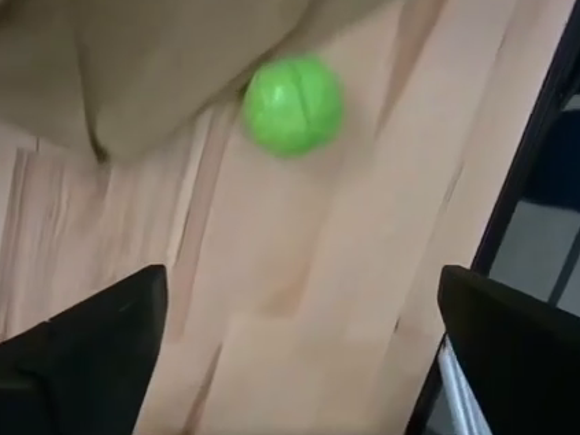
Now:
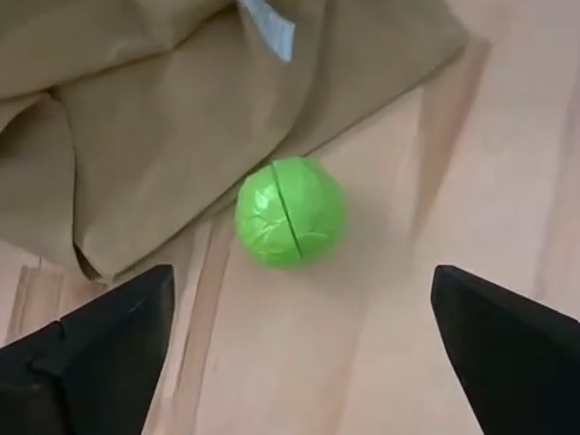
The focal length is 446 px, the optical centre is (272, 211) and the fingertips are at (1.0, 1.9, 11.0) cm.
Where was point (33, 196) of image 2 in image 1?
[35, 73]
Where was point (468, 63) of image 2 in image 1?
out of view
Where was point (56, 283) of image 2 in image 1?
[58, 167]
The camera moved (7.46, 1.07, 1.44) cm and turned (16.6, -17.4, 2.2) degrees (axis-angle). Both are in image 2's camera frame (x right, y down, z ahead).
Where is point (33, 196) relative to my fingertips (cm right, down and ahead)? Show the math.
Match in image 1: (35, 73)
Lens distortion: small
Corrected for the turn = (35, 73) rotated by (-16.6, 17.4, -2.2) degrees = (193, 219)
Shift in x = 193 - 33 = 160 px
Pixels from centre = 193 - 272 = -79 px
Depth = (focal length * move right - pixels from centre * move ahead) / shift = (446 * 7.46 - (-79) * 1.44) / 160 = (3327.16 - (-113.76)) / 160 = 3440.92 / 160 = 21.5 cm
Right of the camera ≈ -11.7 cm
Down from the camera ≈ -0.7 cm
From the fingertips = (right, down, depth) - fingertips = (-11.7, -0.7, 21.5) - (1.0, 1.9, 11.0) = (-12.7, -2.6, 10.5) cm
Would the fingertips close on that exact spot? no
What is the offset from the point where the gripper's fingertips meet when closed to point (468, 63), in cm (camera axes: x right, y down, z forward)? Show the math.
Match in image 1: out of view, so can't triangulate
Estimated depth ≈ 24.5 cm
Right of the camera = (x - centre x) * depth / focal length = (468 - 272) * 24.5 / 446 = 10.8 cm
Down from the camera = (y - centre y) * depth / focal length = (63 - 211) * 24.5 / 446 = -8.1 cm
From the fingertips = (right, down, depth) - fingertips = (10.8, -8.1, 24.5) - (1.0, 1.9, 11.0) = (9.8, -10.0, 13.5) cm
Would the fingertips close on that exact spot? no
